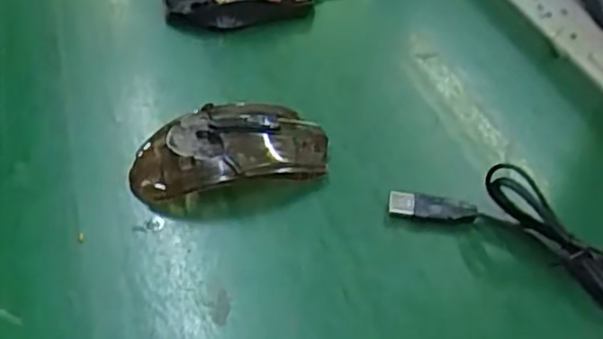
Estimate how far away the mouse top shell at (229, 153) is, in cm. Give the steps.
Endpoints: (130, 171), (328, 139)
True size ≈ 11.1 cm
Size in pixels = √((328 − 130)² + (171 − 139)²) = 201 px
Focal length ≈ 650 px
Depth = focal length × true size / size in pixels = 650 × 11.1 / 201 = 35.9 cm
